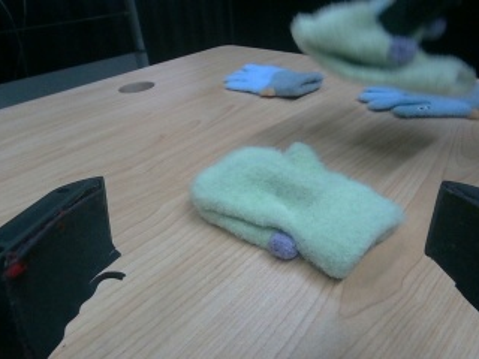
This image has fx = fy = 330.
i wonder if the pale green fuzzy knitted glove near (267, 193) is wider than 20 cm
A: No
B: Yes
Answer: A
I'd like to know which is nearer the camera: the pale green fuzzy knitted glove near (267, 193) or the blue glove near (270, 81).
A: the blue glove
B: the pale green fuzzy knitted glove
Answer: B
